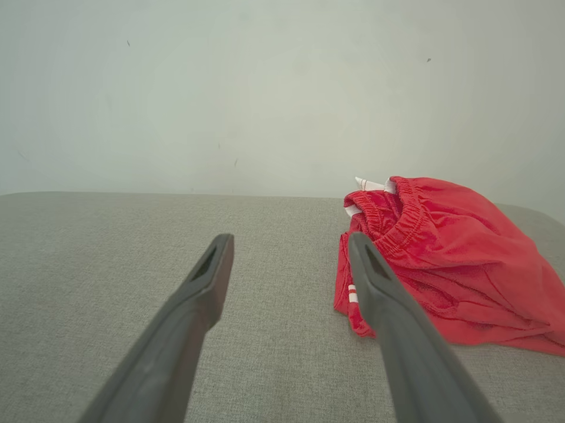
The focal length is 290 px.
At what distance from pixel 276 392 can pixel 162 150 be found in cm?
57.5

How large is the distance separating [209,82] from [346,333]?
511 millimetres

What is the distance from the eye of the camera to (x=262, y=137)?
0.590 meters

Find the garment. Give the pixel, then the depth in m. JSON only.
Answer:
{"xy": [454, 269], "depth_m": 0.221}

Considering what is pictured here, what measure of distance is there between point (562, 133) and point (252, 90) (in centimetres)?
57.6

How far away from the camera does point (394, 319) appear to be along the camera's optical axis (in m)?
0.069

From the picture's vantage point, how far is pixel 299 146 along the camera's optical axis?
586 mm

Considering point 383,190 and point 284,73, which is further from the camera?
point 284,73

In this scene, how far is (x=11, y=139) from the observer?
27.61 inches

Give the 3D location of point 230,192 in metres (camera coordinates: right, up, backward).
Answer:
(-0.119, 0.041, -0.668)

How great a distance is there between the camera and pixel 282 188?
63.9cm

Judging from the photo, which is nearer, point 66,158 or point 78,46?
point 78,46

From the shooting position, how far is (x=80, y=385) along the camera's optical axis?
0.704 ft

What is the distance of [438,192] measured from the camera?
0.277m

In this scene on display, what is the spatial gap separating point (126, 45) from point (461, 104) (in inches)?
24.69

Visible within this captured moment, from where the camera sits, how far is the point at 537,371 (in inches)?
7.68

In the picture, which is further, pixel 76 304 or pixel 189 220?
pixel 189 220

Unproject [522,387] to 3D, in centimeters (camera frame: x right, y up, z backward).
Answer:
(16.8, -12.4, -18.7)
